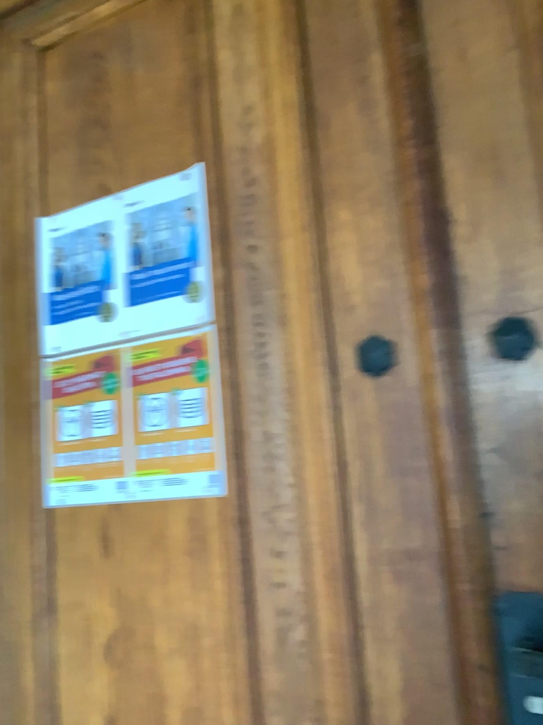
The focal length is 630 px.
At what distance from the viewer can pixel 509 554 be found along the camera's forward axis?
87 cm

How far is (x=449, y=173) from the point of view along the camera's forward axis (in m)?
0.96

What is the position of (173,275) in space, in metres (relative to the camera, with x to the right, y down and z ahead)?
(-0.18, -0.16, 1.18)

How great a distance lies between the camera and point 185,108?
47.9 inches

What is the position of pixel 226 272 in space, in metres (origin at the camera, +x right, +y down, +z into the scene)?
(-0.08, -0.16, 1.11)

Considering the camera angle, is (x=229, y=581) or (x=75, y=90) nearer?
(x=229, y=581)

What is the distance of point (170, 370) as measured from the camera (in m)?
1.16

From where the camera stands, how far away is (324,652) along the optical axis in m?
0.98

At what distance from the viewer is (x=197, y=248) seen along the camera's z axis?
1162 millimetres

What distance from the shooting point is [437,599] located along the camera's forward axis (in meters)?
0.91

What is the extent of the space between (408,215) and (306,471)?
1.41 ft

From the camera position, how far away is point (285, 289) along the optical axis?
108cm

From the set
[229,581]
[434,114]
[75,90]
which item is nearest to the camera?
[434,114]

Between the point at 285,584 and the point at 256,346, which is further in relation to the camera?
the point at 256,346

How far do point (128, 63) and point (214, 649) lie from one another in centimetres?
114

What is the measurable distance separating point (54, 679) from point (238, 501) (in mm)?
558

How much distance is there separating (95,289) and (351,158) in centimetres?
57

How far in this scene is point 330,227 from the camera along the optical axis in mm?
1046

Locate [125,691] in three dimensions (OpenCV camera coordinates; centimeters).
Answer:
(-26, 59, 114)

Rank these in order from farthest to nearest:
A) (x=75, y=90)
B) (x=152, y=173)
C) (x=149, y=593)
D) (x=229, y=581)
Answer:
(x=75, y=90) → (x=152, y=173) → (x=149, y=593) → (x=229, y=581)

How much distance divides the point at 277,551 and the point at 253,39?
911 mm

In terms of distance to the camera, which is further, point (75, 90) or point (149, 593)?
point (75, 90)

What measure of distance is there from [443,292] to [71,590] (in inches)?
34.9
